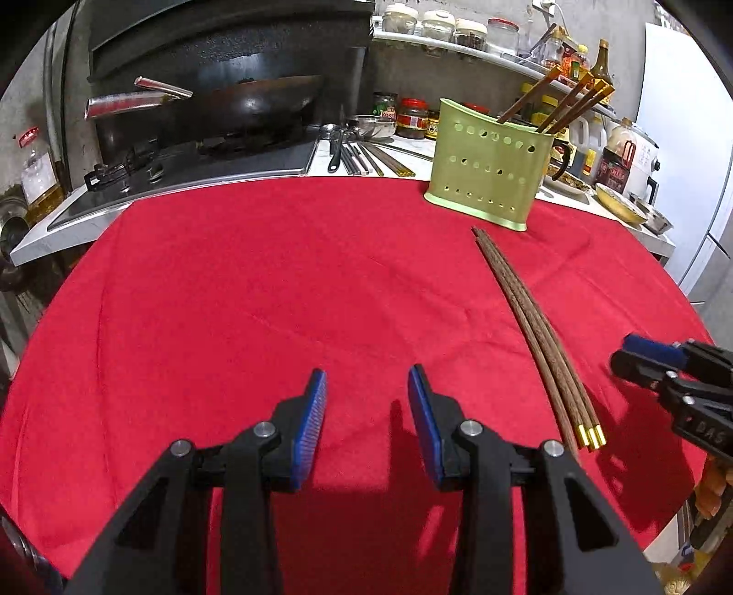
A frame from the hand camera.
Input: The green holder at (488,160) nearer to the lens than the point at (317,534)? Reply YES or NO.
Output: NO
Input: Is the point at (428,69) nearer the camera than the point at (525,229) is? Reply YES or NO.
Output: NO
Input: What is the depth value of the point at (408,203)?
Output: 32.7 centimetres
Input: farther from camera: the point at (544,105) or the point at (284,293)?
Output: the point at (544,105)
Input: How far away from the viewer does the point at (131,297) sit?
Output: 19.0 centimetres
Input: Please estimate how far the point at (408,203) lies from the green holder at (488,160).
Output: 11.3 centimetres
